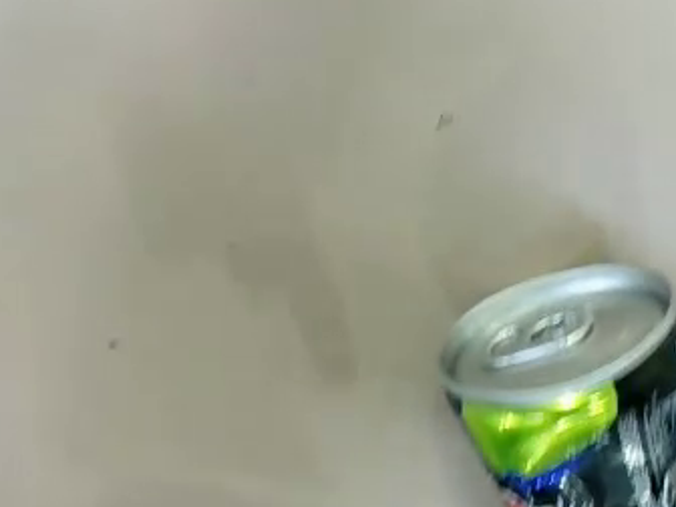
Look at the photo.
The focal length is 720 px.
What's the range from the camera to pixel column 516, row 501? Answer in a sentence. It's roughly 14.4 cm from the lens.
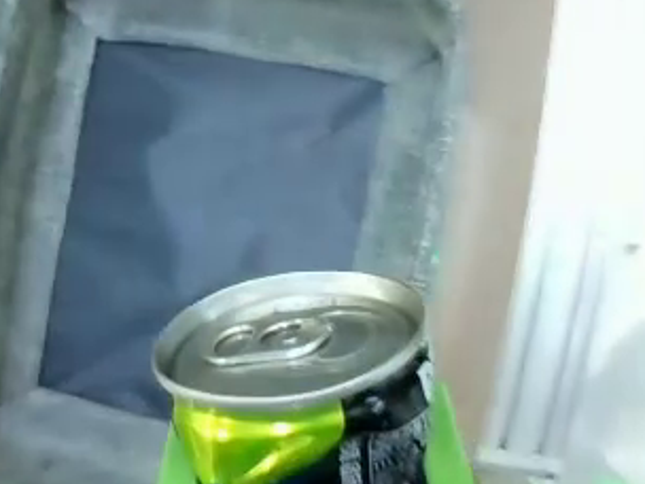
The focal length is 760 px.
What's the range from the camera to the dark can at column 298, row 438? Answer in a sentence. It's roughly 12.0 cm from the lens.
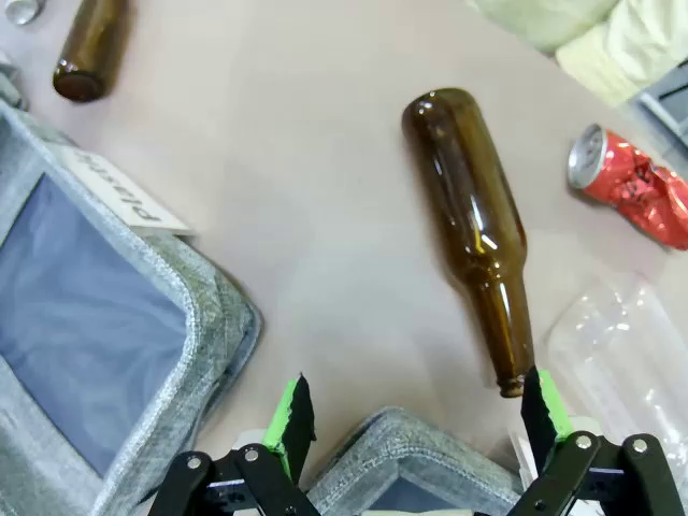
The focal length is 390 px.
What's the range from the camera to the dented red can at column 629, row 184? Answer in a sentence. It's roughly 21.7 cm from the lens.
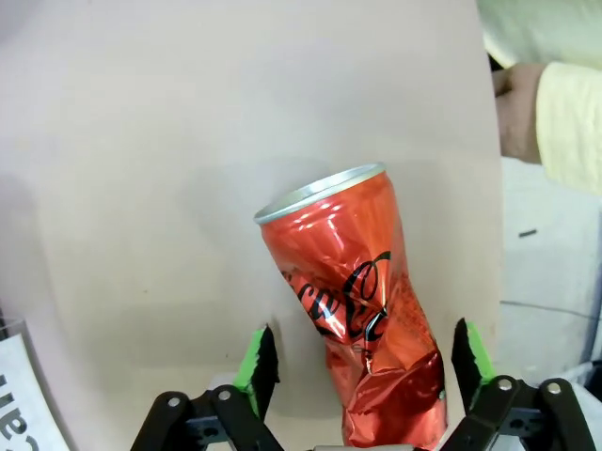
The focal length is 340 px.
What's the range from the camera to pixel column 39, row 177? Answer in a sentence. It's roughly 14.8 cm from the lens.
